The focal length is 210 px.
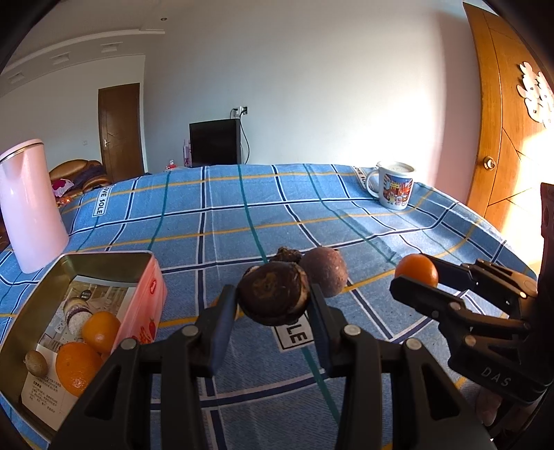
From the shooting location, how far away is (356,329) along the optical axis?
7.6 centimetres

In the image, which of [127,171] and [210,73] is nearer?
[210,73]

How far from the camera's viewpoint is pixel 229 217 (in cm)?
35.1

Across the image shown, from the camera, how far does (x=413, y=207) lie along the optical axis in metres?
0.420

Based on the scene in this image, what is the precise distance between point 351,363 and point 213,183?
1.318 ft

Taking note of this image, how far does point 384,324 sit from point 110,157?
4.515m

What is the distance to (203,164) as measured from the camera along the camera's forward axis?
1908 millimetres

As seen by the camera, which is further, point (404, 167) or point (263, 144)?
point (263, 144)

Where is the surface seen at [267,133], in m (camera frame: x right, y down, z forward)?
(-0.024, -0.796, 1.487)

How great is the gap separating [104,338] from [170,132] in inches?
125.24

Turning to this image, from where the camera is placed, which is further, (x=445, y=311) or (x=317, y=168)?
(x=317, y=168)

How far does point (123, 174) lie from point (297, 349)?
4530 millimetres

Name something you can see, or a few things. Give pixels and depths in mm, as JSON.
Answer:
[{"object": "tablecloth", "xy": [242, 215], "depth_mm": 361}]

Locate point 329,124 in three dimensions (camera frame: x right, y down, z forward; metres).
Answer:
(0.367, -0.703, 1.154)

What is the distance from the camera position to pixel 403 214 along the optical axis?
39.9cm

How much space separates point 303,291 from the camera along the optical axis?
0.343 ft

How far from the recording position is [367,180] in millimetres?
441

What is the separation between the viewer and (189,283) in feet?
0.696
